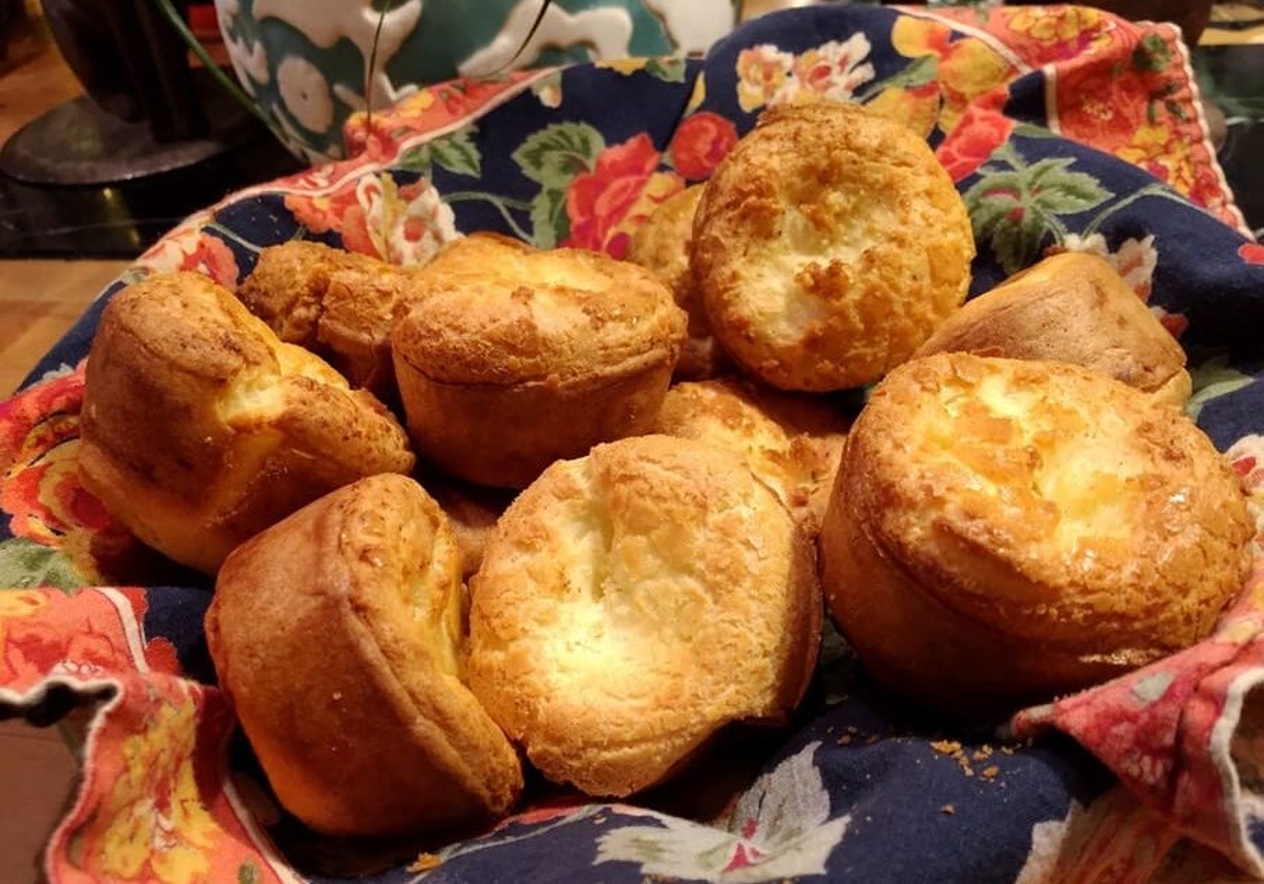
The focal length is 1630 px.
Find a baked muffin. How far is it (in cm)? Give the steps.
Pixel: (1026, 533)
Edges: (821, 537), (1247, 524)
Span in the image = √((1247 - 821)² + (537 - 524)²) = 426 px
Actual span ≈ 7.8 cm
Distance = focal length × actual span / span in the image = 1630 × 7.8 / 426 = 29.8 cm
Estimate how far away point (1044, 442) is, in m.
0.306
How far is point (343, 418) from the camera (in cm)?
33.5
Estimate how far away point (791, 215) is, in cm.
37.6
